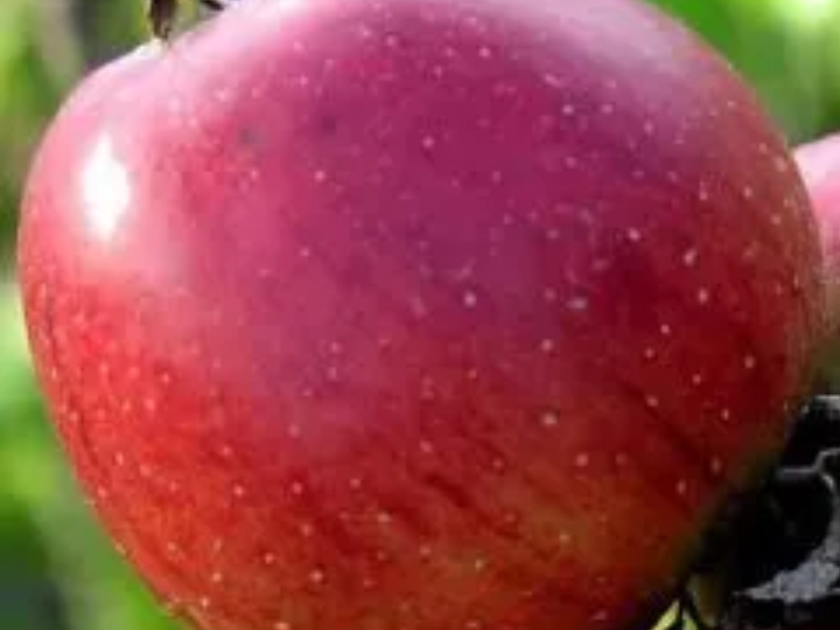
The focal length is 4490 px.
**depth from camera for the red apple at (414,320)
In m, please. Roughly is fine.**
Estimated at 0.38 m.

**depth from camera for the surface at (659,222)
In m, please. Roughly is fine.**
Estimated at 0.39 m.

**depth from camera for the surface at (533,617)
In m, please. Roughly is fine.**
Estimated at 0.40 m.

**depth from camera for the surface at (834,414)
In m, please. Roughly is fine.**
Estimated at 0.42 m.

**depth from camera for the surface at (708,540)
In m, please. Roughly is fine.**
Estimated at 0.41 m.

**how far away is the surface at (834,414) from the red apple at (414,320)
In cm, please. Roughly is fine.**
My estimate is 5 cm.

